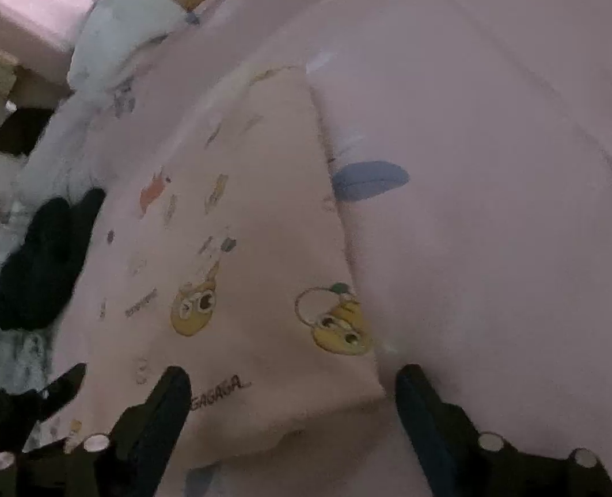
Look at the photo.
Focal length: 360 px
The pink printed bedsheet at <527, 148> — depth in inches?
4.1 in.
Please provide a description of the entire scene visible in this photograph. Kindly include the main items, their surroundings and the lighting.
A folded, pale pinkish fabric item printed with yellow cartoon faces and lettering lies on a pink sheet that bears a blue leaf-shaped motif. Dark, soft-looking items and pale, rumpled fabric are visible along the left side, and the dark jaws of a gripper appear at the bottom. The lighting is dim.
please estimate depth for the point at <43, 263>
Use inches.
19.4 in.
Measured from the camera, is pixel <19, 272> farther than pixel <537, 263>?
Yes.
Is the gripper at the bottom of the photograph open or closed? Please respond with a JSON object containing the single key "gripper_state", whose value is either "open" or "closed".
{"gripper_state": "open"}
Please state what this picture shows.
The picture shows a gripper positioned over a folded, cartoon-printed piece of fabric resting on a pink sheet.
